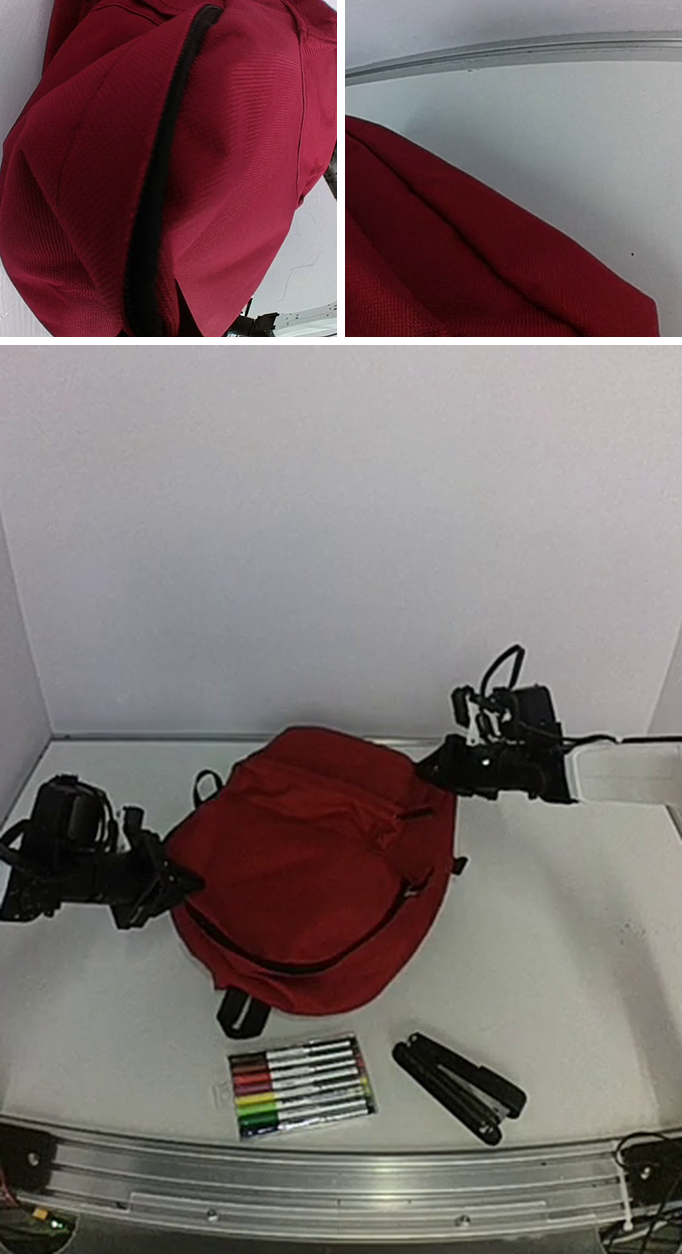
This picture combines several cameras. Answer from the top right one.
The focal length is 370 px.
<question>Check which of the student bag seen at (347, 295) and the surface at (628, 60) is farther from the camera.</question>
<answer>The surface at (628, 60) is the farther one.</answer>
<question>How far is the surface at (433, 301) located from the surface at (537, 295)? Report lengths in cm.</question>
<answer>Approximately 3.9 cm.</answer>
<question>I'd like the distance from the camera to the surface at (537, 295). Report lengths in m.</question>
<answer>Depth: 0.135 m.</answer>
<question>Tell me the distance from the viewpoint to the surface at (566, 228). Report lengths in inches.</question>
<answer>About 9.1 in.</answer>
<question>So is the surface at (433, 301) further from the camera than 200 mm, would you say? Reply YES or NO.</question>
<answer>NO</answer>
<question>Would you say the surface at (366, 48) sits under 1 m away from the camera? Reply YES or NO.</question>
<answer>YES</answer>
